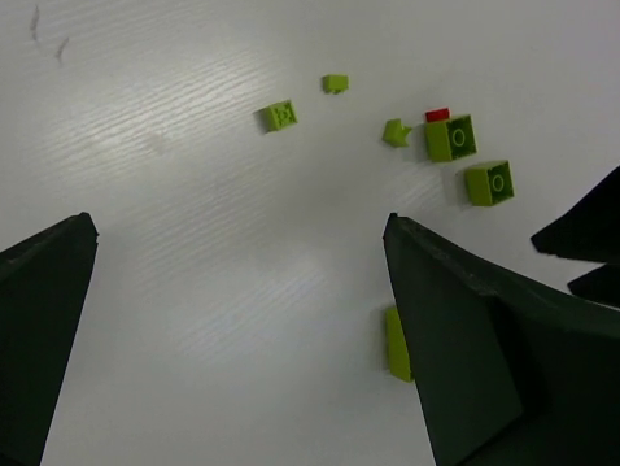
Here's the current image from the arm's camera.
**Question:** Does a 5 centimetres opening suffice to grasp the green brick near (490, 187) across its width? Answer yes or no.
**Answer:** Yes.

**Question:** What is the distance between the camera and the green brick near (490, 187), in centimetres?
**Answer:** The camera is 40.9 centimetres from the green brick near (490, 187).

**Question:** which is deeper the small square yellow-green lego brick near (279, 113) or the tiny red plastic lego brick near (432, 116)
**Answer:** The tiny red plastic lego brick is farther.

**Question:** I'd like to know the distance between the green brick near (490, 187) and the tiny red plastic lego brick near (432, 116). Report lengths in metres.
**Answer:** Straight line: 0.077 metres.

